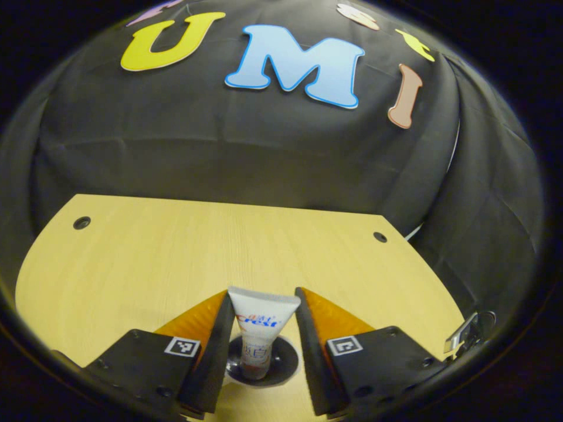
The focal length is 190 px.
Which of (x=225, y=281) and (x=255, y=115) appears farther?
(x=255, y=115)

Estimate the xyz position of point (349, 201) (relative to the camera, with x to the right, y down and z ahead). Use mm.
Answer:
(273, -42, 720)

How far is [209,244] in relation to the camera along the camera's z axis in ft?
1.336

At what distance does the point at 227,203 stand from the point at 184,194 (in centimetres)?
14.9

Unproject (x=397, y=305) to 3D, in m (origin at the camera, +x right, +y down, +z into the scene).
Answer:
(0.293, 0.256, 0.339)

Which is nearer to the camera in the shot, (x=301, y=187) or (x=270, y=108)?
(x=270, y=108)

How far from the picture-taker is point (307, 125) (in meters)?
0.513

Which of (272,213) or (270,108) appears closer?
(270,108)

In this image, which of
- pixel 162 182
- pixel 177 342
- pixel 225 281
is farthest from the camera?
pixel 162 182

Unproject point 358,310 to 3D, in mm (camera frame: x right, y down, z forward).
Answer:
(166, 233, 319)

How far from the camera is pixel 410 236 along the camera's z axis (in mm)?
862

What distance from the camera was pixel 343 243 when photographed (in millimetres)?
530

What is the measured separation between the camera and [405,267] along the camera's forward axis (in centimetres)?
47.6

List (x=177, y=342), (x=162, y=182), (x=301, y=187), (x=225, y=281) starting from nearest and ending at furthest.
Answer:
1. (x=177, y=342)
2. (x=225, y=281)
3. (x=162, y=182)
4. (x=301, y=187)

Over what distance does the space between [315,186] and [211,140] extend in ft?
1.254

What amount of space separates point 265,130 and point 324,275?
1.528 feet

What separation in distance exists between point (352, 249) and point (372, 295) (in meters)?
0.174

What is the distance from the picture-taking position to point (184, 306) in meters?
0.251

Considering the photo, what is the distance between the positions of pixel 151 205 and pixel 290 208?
1.548 feet

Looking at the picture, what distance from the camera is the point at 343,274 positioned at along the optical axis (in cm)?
41.2

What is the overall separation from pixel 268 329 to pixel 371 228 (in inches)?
25.53

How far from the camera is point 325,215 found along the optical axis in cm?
66.5

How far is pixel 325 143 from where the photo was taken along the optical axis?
1.835ft
